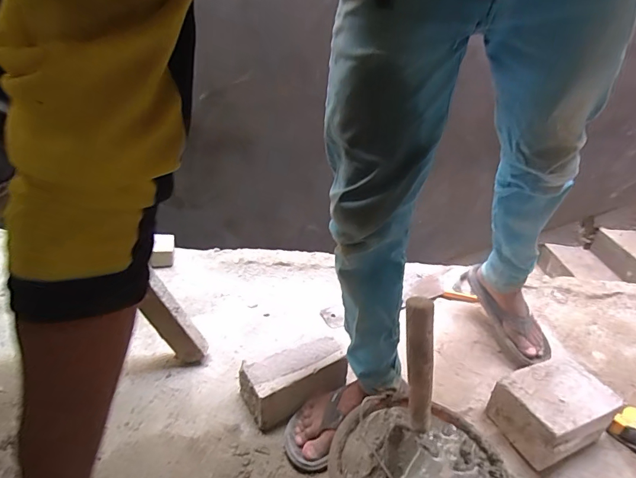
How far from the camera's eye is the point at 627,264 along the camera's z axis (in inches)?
79.43

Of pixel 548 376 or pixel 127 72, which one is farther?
pixel 548 376

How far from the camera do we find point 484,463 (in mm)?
565

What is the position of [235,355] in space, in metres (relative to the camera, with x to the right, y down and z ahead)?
(-0.179, 0.254, 0.874)

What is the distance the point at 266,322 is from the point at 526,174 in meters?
0.648

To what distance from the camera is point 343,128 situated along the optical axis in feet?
1.635

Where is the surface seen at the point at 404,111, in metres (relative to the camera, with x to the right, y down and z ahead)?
(0.107, -0.157, 0.486)

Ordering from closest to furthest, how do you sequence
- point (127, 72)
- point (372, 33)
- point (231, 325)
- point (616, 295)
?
1. point (127, 72)
2. point (372, 33)
3. point (231, 325)
4. point (616, 295)

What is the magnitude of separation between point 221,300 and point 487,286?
0.657 metres

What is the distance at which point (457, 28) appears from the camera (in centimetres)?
46.6

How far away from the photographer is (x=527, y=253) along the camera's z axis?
2.676ft

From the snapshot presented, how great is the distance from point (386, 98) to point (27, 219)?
388 mm

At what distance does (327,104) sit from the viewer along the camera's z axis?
52.3 centimetres

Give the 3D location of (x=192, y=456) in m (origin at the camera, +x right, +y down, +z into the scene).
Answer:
(-0.214, 0.371, 0.687)

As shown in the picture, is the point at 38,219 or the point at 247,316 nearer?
the point at 38,219

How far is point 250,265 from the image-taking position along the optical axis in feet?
3.744

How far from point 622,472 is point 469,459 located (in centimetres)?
37.9

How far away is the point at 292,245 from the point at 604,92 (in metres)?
1.900

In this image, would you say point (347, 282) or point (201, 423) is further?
point (201, 423)

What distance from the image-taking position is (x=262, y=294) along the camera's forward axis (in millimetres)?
1062

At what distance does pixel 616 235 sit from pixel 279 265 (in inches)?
79.43

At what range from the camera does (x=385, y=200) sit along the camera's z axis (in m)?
0.513

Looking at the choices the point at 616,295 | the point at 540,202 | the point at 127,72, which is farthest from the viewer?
the point at 616,295
